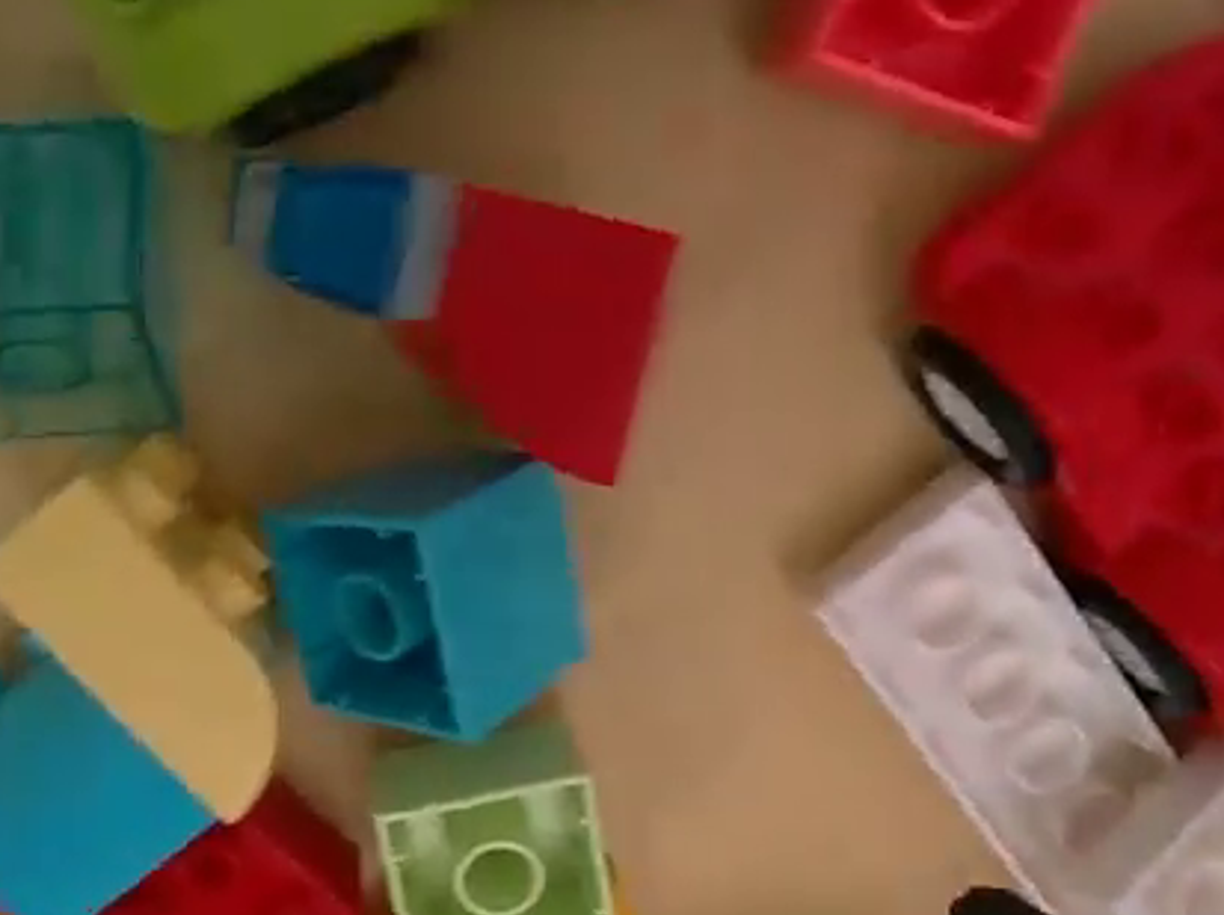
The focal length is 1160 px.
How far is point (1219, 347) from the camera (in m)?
0.153
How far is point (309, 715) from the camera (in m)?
0.190
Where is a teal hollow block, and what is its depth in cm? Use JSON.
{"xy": [428, 570], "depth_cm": 15.1}
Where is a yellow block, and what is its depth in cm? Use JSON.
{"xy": [131, 584], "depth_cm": 15.0}
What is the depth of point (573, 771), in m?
0.169
